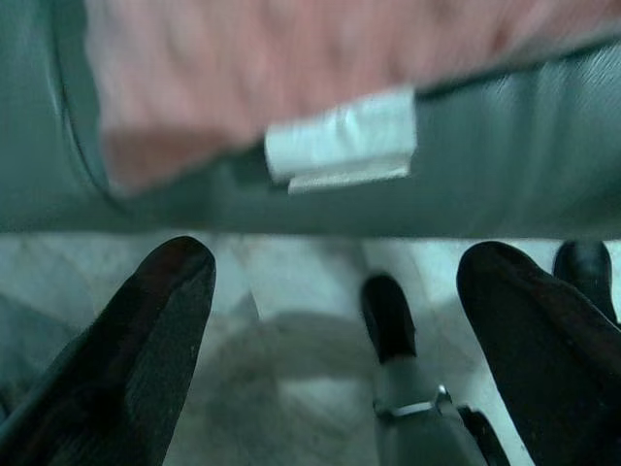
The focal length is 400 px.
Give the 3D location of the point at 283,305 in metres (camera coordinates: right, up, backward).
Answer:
(-0.050, -0.118, -0.648)

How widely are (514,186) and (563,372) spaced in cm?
12.9

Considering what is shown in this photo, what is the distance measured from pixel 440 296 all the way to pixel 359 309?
0.410ft

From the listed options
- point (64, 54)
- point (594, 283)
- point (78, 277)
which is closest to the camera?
point (64, 54)

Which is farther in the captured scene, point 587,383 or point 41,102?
point 41,102

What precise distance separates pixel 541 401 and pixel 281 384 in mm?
647

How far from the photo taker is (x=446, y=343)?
602 millimetres

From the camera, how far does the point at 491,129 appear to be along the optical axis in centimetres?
15.9

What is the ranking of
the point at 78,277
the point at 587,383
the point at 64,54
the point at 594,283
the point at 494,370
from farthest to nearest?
the point at 78,277, the point at 594,283, the point at 64,54, the point at 494,370, the point at 587,383

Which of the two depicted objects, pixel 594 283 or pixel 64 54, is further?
pixel 594 283

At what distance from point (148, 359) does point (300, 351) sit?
61.6 cm

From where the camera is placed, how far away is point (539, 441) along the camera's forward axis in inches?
2.90

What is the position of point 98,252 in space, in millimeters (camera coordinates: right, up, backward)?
(-397, -35, -722)

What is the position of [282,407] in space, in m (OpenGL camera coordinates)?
(-0.054, -0.297, -0.675)

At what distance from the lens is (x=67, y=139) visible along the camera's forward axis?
165mm

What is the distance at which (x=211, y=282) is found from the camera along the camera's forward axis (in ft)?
0.324

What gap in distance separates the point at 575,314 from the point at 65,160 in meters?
0.190

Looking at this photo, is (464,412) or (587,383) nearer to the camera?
(587,383)

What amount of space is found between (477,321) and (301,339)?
0.578m

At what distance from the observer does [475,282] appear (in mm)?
97

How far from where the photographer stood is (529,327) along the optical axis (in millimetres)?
74

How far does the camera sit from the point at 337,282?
62.5 centimetres

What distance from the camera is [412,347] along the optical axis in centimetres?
57.6
